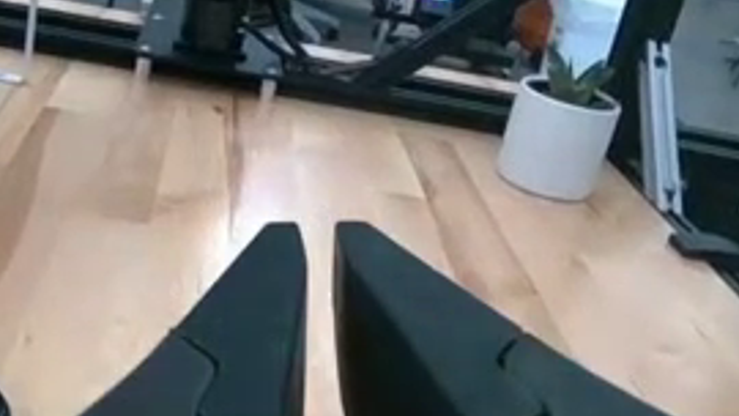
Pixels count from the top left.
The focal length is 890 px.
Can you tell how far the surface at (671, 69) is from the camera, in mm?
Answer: About 794 millimetres.
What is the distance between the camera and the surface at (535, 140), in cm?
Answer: About 68.9 centimetres.
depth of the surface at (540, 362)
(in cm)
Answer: About 7.4 centimetres.
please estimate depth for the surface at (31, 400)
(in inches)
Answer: About 13.8 inches.
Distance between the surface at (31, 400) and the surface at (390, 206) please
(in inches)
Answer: About 12.1 inches.
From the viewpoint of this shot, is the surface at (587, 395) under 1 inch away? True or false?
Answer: False.
